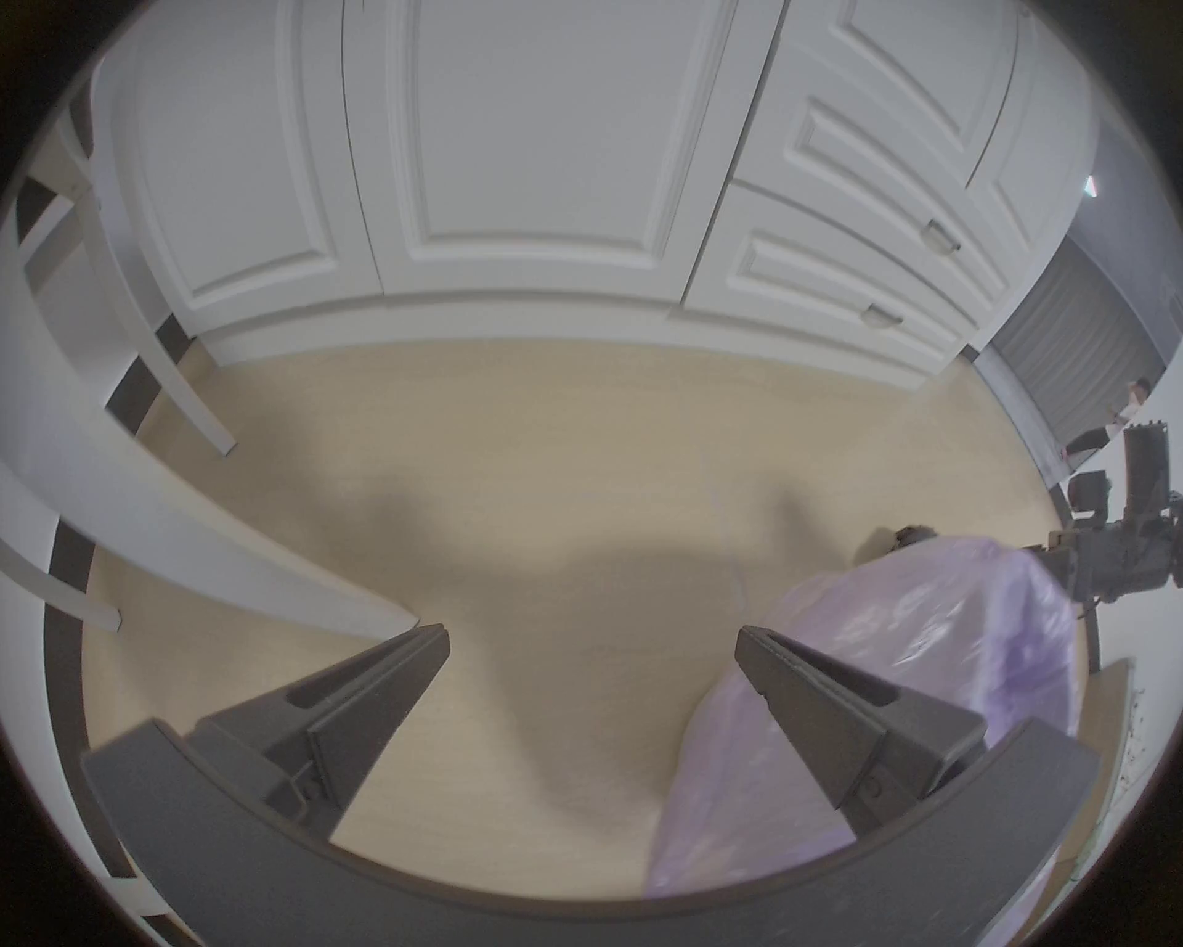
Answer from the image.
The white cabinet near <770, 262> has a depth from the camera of 35.2 cm.
